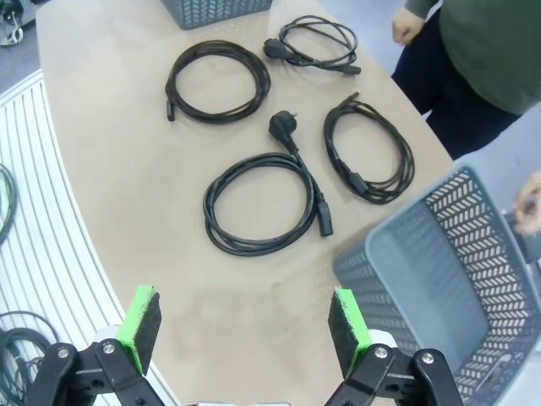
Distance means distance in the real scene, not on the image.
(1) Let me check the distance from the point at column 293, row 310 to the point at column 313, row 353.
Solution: 2.4 inches
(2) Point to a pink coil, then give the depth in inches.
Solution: I don't see the pink coil anywhere in the frame.
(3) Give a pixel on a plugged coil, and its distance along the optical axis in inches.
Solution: column 279, row 127, 16.0 inches
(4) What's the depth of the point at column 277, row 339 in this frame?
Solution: 14.5 inches
